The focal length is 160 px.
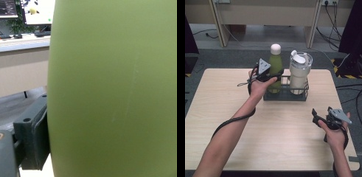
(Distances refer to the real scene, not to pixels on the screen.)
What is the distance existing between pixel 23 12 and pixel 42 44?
19.20 inches

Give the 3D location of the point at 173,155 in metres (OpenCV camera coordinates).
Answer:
(0.032, 0.025, 0.056)

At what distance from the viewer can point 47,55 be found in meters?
1.440

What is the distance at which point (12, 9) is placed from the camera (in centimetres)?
153.9

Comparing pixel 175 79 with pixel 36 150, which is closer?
pixel 175 79

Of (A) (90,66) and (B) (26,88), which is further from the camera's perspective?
(B) (26,88)

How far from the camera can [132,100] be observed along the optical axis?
0.050 m

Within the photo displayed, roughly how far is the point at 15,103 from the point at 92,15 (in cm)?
210.3

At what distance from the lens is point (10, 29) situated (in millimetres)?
3496

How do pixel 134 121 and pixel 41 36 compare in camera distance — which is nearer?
pixel 134 121

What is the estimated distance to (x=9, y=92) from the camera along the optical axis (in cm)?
139.8

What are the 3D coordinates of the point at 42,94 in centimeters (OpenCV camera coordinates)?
(-59.3, 7.2, 214.7)

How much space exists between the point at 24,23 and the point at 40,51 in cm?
43.7

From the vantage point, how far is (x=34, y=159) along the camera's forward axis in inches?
2.84

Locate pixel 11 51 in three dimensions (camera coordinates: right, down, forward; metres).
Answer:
(-0.590, -0.282, 1.288)

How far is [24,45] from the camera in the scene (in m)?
1.276

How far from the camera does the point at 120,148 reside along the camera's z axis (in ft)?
0.178

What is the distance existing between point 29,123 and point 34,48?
4.609ft

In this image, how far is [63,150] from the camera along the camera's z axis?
6.4 centimetres

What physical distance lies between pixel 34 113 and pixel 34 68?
4.691 ft

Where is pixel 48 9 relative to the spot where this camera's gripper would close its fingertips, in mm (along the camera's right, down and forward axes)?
(-419, -796, 1529)

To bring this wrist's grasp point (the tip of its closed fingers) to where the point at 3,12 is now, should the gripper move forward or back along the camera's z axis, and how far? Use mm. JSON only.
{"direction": "forward", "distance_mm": 1401}

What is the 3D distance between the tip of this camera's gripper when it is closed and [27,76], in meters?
1.419

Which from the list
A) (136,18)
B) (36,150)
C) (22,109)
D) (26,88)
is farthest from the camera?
(22,109)

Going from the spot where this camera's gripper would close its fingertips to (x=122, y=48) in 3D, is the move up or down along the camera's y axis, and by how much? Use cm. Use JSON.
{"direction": "up", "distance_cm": 1.9}

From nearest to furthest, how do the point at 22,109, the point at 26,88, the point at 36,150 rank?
the point at 36,150 < the point at 26,88 < the point at 22,109
